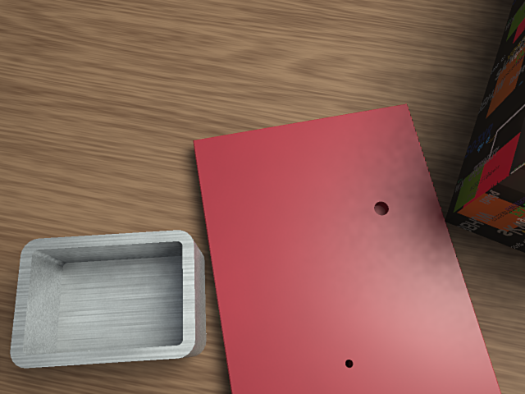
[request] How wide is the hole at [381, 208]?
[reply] 0.8 centimetres
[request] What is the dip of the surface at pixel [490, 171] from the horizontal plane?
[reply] 90 deg
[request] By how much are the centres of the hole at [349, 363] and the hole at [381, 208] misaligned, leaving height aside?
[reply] 8.5 centimetres
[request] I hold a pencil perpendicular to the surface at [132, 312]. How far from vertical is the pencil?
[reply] 0 deg
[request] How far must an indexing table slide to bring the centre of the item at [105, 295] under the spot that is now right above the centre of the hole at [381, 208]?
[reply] 14.8 centimetres
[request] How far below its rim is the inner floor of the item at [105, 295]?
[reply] 3.5 centimetres
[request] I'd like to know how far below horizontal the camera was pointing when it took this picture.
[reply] 72 deg
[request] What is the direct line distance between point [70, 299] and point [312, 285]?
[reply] 13.0 centimetres
